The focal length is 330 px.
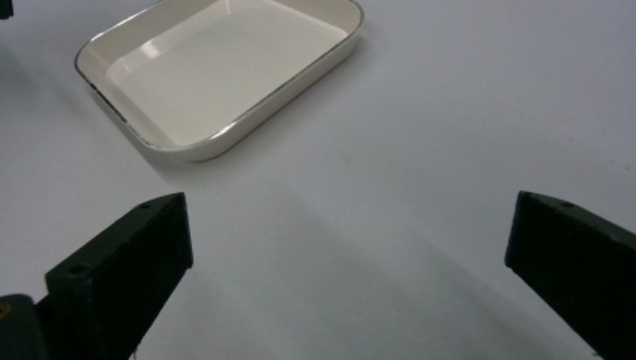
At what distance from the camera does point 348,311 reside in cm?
11.8

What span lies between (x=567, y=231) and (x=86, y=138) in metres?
0.231

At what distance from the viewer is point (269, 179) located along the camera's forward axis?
0.517 feet

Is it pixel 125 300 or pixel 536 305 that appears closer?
pixel 125 300

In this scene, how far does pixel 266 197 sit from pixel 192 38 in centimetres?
15.4

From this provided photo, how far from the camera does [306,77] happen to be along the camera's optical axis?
17.6 cm

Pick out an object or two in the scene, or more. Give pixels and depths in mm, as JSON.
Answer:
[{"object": "tray", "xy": [293, 83], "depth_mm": 169}]

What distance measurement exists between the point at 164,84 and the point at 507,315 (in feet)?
0.716

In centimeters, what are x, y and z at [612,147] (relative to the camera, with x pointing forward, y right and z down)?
(14.3, 13.0, -1.4)

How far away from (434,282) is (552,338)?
0.039 meters

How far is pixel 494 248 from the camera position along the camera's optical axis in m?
0.124

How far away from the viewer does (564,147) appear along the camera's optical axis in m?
0.146

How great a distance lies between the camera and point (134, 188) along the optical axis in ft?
0.543

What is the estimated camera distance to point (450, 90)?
0.574 ft

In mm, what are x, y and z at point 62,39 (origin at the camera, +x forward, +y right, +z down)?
(267, -210, -115)

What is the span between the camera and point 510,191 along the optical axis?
0.137 meters

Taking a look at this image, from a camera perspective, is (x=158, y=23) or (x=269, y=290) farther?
(x=158, y=23)

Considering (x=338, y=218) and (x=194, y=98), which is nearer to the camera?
(x=338, y=218)
